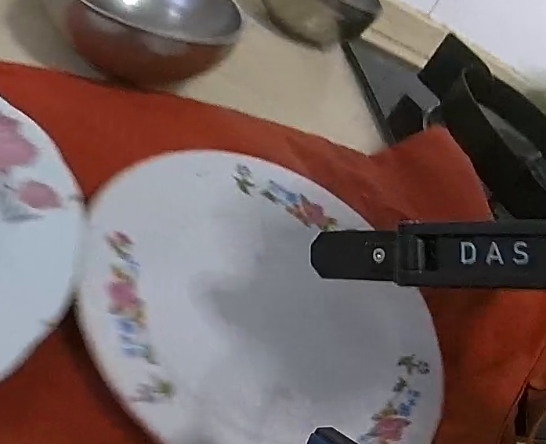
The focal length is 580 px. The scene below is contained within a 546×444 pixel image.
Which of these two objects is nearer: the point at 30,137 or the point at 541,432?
the point at 30,137

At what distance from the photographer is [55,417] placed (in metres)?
0.168

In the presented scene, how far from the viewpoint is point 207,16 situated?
1.107 feet

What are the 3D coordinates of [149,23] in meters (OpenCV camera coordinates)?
(-0.069, -0.121, 0.334)

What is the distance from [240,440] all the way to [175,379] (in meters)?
0.031

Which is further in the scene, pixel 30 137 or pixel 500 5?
pixel 500 5

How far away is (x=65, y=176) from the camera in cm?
22.3

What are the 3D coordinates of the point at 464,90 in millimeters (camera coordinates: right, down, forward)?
(150, -102, 429)

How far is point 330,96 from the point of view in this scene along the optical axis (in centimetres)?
43.8

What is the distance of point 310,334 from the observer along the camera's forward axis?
245 millimetres

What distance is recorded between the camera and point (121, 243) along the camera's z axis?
0.221 meters

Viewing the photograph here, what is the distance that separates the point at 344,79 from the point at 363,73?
27mm

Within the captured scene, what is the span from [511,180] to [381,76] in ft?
0.545

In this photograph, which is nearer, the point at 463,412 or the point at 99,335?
the point at 99,335

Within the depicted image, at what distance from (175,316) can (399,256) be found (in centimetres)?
8.8

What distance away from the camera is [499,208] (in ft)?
1.332

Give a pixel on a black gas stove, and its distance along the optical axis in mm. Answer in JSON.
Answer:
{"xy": [376, 80], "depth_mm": 491}

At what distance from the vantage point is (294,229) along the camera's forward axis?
0.934 feet
